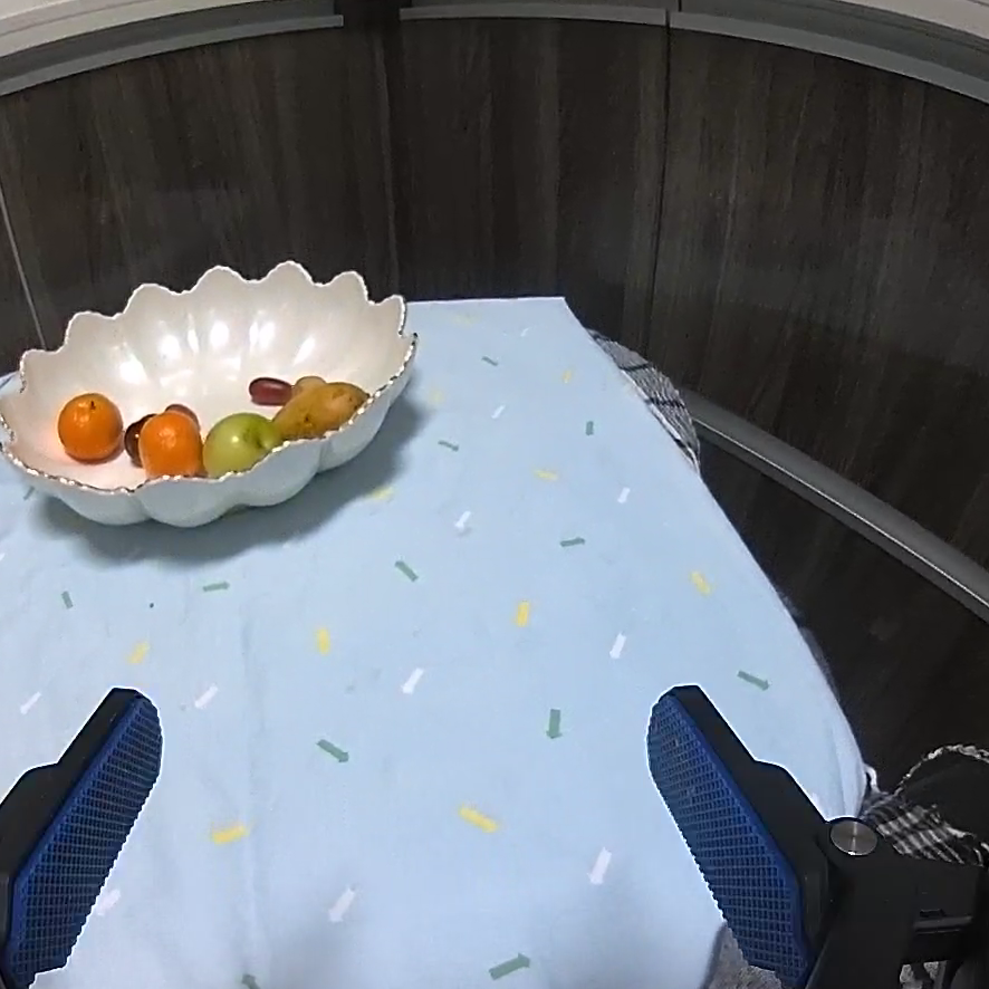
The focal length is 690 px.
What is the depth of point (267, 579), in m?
0.35
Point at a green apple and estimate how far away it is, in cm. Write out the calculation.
Pixel: (240, 442)
Opposite edges: (203, 454), (276, 429)
Size in the image = sqrt((276 - 203)**2 + (454 - 429)**2) = 77 px
True size ~ 4.4 cm
Depth = focal length * true size / size in the image = 690 * 4.4 / 77 = 39.4 cm
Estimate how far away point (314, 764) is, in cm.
26.8
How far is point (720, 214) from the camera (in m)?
0.45
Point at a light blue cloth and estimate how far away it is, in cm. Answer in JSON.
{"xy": [470, 921], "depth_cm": 21.0}
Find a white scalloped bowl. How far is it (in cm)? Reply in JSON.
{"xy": [198, 346], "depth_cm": 51.7}
